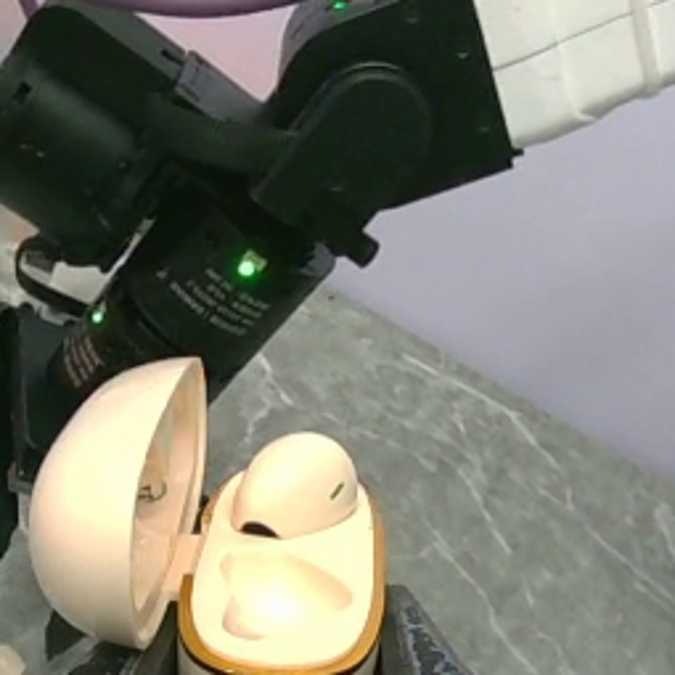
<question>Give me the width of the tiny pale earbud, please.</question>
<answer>0.015m</answer>
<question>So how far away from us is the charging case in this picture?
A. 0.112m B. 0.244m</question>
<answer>A</answer>
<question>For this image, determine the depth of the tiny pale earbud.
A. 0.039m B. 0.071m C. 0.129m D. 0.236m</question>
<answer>C</answer>
